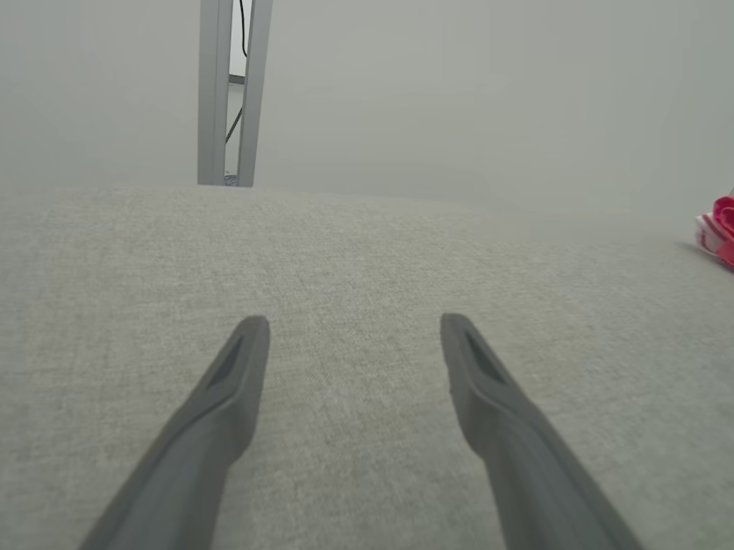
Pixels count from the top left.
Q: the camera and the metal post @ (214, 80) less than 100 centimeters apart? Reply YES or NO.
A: YES
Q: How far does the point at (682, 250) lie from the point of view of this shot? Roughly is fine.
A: 32 centimeters
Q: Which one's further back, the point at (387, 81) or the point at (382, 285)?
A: the point at (387, 81)
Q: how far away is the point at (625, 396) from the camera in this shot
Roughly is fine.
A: 15 centimeters
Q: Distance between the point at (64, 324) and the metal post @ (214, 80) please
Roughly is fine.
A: 43 centimeters
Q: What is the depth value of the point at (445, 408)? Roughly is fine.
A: 13 centimeters
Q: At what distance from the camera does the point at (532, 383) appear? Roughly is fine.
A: 15 centimeters
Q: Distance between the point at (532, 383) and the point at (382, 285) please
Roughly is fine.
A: 7 centimeters
